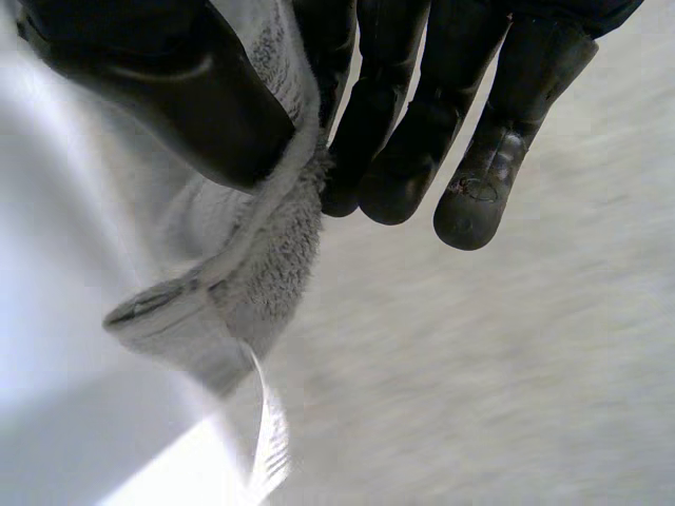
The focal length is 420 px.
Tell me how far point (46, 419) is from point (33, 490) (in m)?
0.057

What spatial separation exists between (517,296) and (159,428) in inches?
17.83

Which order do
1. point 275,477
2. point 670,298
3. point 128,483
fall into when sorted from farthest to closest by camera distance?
point 275,477, point 670,298, point 128,483

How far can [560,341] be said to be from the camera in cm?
50.8

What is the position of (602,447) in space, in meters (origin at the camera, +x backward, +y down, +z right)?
(-0.492, 0.237, 0.322)

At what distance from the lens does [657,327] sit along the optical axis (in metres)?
0.486

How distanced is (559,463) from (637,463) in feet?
0.275

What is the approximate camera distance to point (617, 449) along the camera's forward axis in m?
0.489

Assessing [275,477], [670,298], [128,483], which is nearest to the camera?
[128,483]

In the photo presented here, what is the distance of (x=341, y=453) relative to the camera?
0.560 meters

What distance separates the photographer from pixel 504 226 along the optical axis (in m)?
0.527

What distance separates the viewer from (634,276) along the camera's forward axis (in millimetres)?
494

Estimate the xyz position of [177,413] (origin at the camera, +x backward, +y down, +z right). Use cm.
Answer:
(-50.1, 19.9, -18.9)

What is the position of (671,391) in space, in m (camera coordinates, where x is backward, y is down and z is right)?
(-0.480, 0.166, 0.393)

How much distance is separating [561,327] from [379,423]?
0.859ft

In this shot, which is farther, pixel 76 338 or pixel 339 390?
pixel 339 390

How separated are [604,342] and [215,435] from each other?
50.3cm

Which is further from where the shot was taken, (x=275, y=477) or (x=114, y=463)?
(x=275, y=477)

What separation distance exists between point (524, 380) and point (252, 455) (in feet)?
1.253

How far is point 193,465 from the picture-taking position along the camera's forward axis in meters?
0.479

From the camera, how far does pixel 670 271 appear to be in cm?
48.7

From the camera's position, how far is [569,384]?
1.652 ft

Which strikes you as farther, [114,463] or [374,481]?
[374,481]
